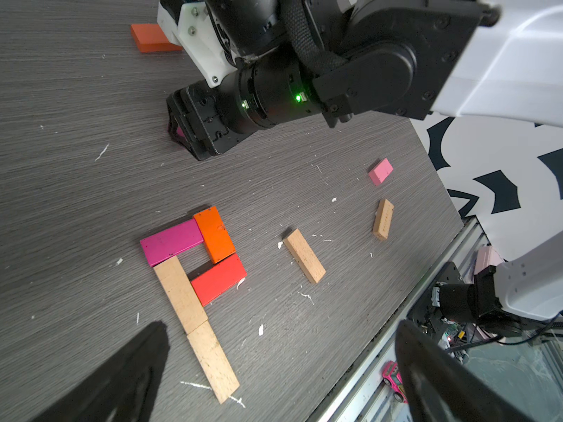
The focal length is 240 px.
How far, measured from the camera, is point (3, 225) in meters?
0.207

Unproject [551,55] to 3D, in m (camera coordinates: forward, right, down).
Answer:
(0.122, 0.139, -0.075)

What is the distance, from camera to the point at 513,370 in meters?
0.539

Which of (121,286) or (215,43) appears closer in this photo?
(215,43)

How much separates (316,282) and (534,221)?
0.599 meters

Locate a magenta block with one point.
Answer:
[173, 241]

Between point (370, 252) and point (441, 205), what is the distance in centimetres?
30.1

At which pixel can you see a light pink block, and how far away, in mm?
(380, 170), 489 mm

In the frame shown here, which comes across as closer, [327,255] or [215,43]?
[215,43]

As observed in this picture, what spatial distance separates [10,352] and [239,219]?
0.233 metres

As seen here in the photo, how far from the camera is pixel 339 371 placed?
0.339 m

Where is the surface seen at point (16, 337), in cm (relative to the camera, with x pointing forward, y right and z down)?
(19.6, -22.3, 9.9)

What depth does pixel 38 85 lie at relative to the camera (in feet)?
0.804

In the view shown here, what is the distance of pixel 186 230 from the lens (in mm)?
270

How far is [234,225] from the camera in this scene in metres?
0.317

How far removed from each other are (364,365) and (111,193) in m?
0.399

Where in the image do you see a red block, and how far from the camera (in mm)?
(219,279), 275 mm

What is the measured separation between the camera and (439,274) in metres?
0.501

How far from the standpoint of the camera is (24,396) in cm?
19.1

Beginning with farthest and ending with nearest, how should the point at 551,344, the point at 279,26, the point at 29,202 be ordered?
the point at 551,344 → the point at 29,202 → the point at 279,26

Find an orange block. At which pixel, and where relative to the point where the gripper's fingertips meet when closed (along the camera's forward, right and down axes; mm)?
(214, 234), offset (188, -79, -21)
